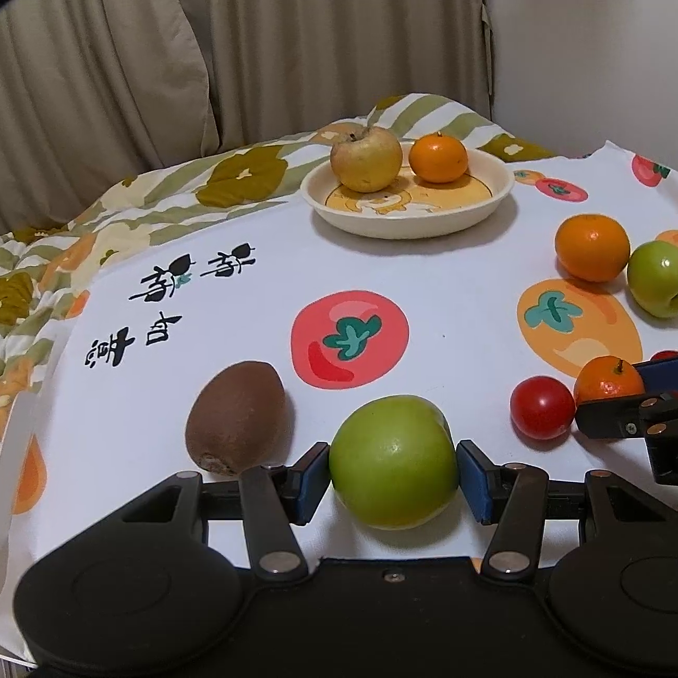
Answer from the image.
With a barrier placed midway between the brown kiwi located at 237,417 and the green apple located at 391,473, which side of it in the image, left or right, would the arm reach to grab the brown kiwi located at 237,417? Format: JSON
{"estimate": "left"}
If this photo were flipped upside down, would the orange located at 438,158 appear below the green apple located at 391,473? Format: JSON
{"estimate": "yes"}
Which of the brown kiwi located at 237,417 or the orange located at 438,158 has the larger y coordinate if y increases downward in the image? Format: JSON
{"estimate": "the brown kiwi"}
